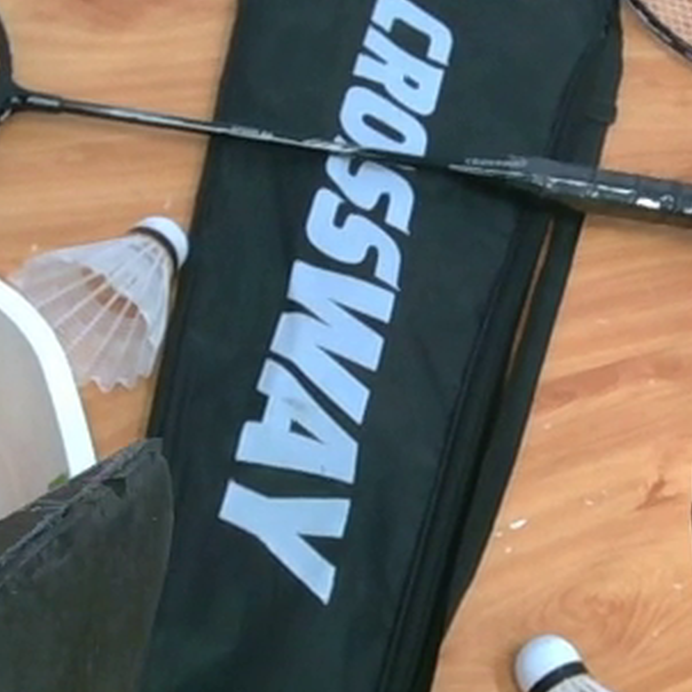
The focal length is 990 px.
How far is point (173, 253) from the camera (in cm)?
42.5
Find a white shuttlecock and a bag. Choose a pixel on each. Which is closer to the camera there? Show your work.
White shuttlecock: pixel (95, 285), depth ~ 37.0 cm
Bag: pixel (425, 26), depth ~ 58.0 cm
Compare the depths: 37.0 < 58.0
Answer: white shuttlecock
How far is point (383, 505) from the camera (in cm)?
40.2
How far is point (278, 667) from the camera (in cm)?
35.1
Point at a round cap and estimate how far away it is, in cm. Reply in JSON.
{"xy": [154, 223], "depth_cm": 42.8}
